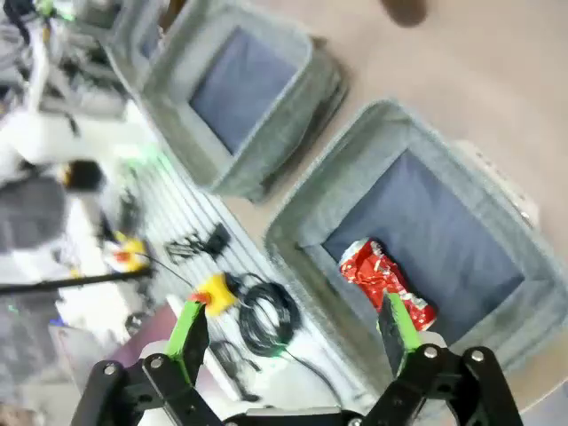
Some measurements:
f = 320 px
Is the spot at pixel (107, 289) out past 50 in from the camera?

No

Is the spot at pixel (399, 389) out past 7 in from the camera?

No

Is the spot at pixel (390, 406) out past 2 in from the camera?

Yes

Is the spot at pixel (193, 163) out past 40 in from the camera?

No

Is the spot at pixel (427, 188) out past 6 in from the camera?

Yes

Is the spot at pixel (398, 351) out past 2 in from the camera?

Yes

